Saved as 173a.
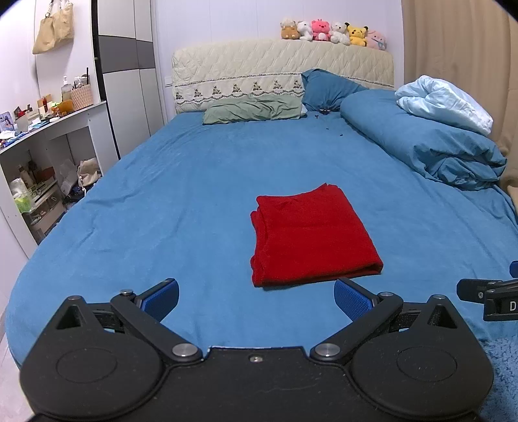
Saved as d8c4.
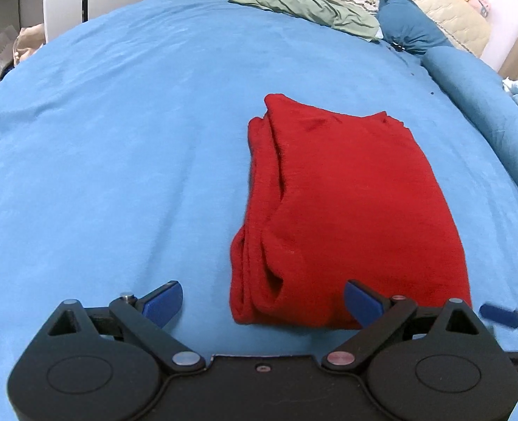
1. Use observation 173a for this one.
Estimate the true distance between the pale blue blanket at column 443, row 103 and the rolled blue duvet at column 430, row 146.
21.0 cm
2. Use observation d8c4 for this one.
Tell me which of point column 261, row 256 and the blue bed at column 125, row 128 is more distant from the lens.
the blue bed at column 125, row 128
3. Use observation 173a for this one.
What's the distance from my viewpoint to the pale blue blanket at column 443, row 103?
60.1 cm
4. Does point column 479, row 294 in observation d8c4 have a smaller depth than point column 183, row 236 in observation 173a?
yep
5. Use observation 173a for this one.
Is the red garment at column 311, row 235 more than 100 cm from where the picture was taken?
nope
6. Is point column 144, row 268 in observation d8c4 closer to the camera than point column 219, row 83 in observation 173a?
yep
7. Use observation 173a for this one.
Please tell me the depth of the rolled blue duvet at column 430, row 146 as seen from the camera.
62.5 cm
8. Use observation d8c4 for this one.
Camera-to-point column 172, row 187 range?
20.3 cm
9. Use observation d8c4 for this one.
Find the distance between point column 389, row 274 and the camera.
14.6 cm
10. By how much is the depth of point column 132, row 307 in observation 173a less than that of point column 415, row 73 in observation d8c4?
67.4 cm
